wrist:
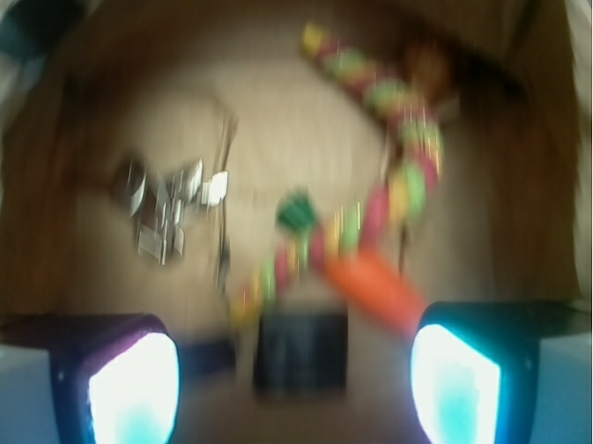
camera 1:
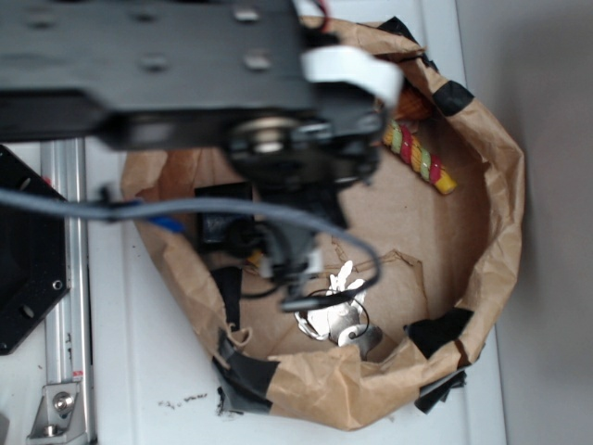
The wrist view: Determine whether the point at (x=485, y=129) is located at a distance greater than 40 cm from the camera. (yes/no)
No.
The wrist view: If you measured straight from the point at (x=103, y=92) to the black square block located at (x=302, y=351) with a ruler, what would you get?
Approx. 19.0 cm.
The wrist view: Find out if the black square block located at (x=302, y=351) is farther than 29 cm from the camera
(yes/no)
No.
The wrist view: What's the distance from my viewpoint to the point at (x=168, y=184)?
Approx. 17.3 cm.
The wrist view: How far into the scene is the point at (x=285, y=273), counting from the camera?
Approx. 16.0 cm.
